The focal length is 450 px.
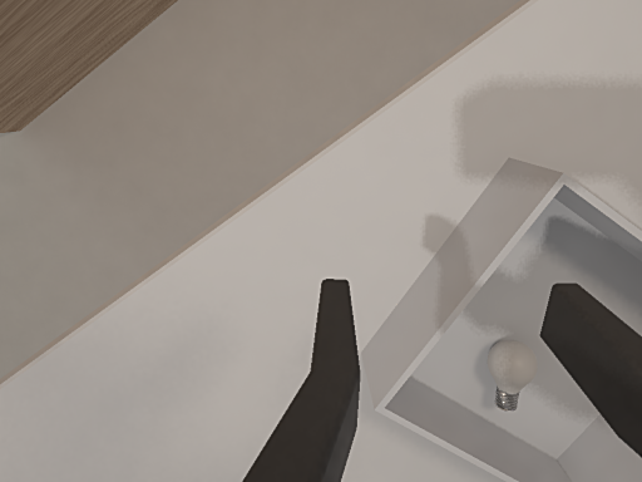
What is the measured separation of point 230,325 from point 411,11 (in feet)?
3.374

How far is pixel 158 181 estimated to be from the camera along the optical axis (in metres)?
1.150

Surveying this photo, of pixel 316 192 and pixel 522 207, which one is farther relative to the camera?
pixel 316 192

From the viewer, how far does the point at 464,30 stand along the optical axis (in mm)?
1075

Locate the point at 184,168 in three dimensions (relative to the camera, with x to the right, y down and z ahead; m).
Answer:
(-0.342, -0.181, 1.144)

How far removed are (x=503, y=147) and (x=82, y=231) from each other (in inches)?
46.85

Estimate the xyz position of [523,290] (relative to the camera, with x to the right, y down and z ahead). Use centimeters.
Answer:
(11.0, 2.7, 24.8)

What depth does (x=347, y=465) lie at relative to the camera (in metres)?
0.282

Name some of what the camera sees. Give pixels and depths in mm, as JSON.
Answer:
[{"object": "bin", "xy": [514, 311], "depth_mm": 251}]

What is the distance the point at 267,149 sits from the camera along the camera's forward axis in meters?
1.138

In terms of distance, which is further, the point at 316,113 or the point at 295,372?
the point at 316,113

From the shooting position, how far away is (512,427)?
27.5 cm

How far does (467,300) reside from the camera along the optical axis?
19.6 cm

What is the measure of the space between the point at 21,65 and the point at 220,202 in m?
0.501

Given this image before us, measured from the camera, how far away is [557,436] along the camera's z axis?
0.912ft

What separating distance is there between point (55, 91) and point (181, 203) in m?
0.370

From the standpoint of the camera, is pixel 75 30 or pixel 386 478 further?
pixel 75 30

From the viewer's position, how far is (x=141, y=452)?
0.272m
